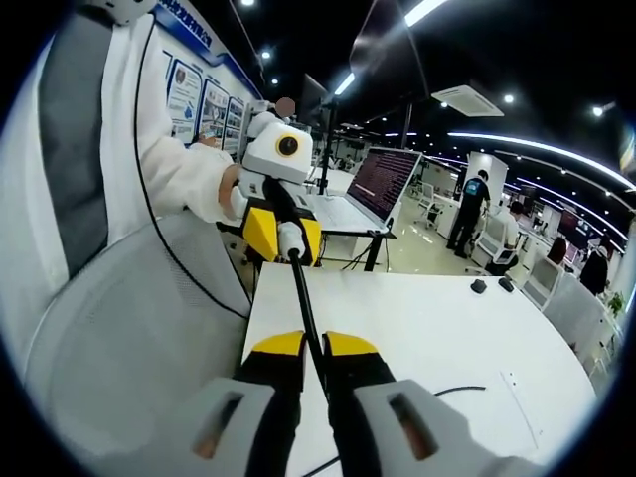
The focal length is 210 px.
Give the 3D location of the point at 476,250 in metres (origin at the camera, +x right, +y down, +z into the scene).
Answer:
(2.631, 0.197, 2.750)

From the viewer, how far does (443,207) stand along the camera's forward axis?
376.8cm

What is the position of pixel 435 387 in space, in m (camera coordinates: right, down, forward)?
(0.225, 0.283, 0.277)

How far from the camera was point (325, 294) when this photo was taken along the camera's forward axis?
51.2cm

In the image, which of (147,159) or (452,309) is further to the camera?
(452,309)

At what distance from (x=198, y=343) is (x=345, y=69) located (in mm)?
4110

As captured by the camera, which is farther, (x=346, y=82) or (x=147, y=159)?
(x=346, y=82)

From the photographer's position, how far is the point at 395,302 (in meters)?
0.518

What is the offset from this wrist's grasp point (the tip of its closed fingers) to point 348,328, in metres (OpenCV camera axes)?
(0.061, 0.130, 0.291)

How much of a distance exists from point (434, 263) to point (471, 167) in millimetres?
4153

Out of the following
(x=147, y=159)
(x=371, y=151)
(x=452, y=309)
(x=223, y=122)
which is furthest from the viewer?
(x=223, y=122)

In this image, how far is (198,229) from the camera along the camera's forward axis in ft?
1.017

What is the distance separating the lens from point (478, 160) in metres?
4.379

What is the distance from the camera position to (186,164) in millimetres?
261

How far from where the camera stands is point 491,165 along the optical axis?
13.488ft

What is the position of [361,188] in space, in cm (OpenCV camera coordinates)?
(16.0, -18.8, 75.0)

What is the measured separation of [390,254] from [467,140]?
4.574m

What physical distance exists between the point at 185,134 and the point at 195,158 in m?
2.186

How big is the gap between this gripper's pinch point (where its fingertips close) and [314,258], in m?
0.059

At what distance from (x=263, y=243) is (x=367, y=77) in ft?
2.439

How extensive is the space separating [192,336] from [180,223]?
0.559ft

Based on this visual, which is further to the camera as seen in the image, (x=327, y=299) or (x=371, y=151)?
(x=371, y=151)

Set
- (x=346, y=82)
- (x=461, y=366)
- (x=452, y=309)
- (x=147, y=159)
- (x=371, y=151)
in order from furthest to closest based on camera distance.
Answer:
(x=346, y=82)
(x=371, y=151)
(x=452, y=309)
(x=461, y=366)
(x=147, y=159)

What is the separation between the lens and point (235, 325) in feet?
1.149

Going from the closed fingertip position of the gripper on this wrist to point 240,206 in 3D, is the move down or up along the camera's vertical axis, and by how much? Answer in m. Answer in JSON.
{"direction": "up", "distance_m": 0.092}

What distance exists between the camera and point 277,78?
344.1cm

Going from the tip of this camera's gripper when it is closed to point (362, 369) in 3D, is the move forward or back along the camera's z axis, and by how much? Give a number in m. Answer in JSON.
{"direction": "back", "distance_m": 0.055}
